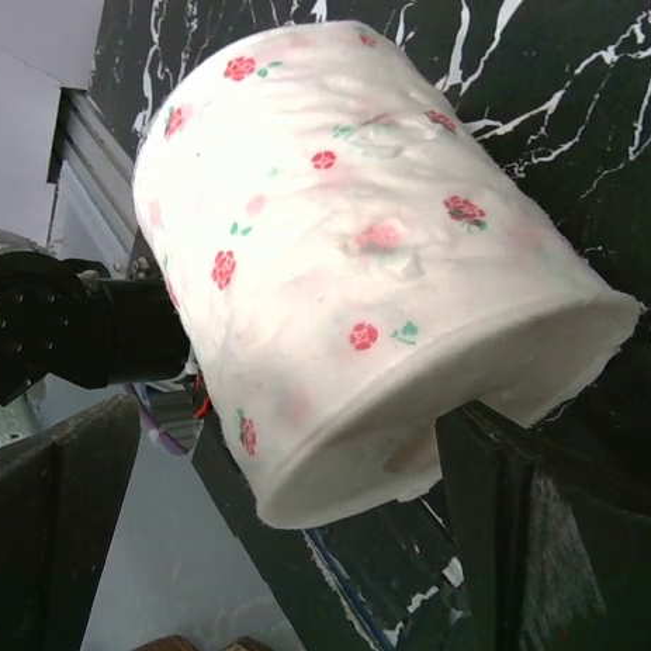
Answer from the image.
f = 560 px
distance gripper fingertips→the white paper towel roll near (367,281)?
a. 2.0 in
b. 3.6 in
a
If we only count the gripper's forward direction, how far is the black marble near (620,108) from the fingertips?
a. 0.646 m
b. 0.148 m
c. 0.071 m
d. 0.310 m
c
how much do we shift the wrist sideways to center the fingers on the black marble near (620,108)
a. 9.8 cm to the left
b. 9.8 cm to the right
b
